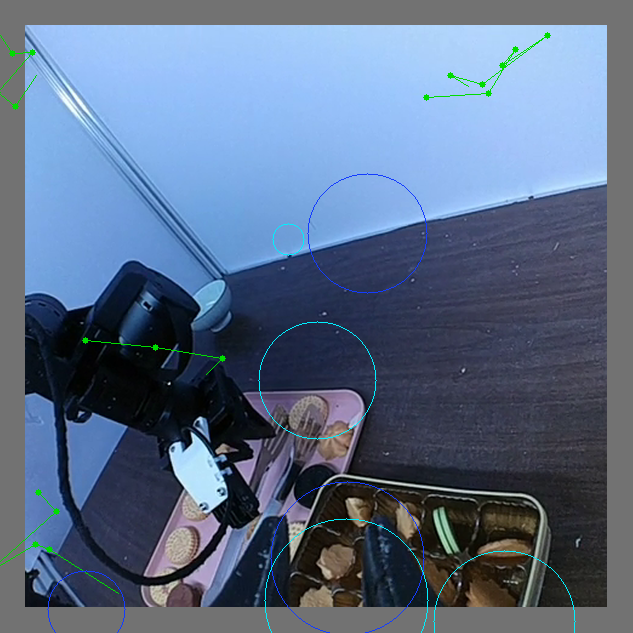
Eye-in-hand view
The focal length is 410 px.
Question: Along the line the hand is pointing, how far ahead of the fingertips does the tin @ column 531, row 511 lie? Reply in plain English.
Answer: The tin @ column 531, row 511: 0.09 m.

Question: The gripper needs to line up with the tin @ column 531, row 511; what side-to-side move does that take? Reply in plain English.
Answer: 0.14 m right, more or less.

